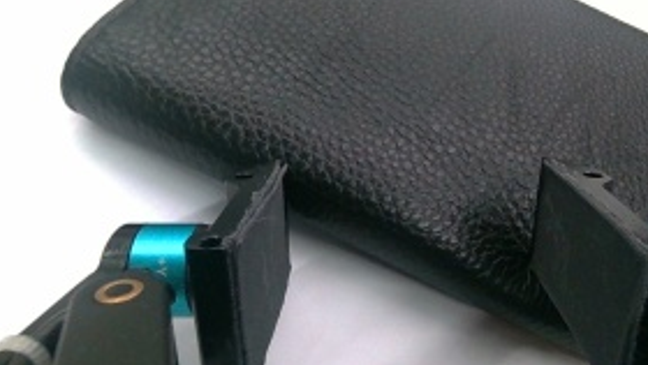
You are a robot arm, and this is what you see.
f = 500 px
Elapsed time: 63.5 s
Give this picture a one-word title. Grip
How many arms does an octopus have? An octopus has eight arms.
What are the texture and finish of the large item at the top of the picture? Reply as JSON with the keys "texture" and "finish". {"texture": "pebbled grain", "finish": "slightly shiny"}
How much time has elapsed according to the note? The elapsed time is 63.5 s.
Between the point at (302, 199) and the black grained wallet at (480, 65), what's closest to the camera? Reply in plain English. The closer one is the point at (302, 199).
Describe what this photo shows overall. A black, leather-like item with a rounded folded edge lies on a plain white surface. Two black gripper jaws reach in from the bottom of the view, and the right one presses against the item. A bright teal cylindrical part is visible beside the left jaw.
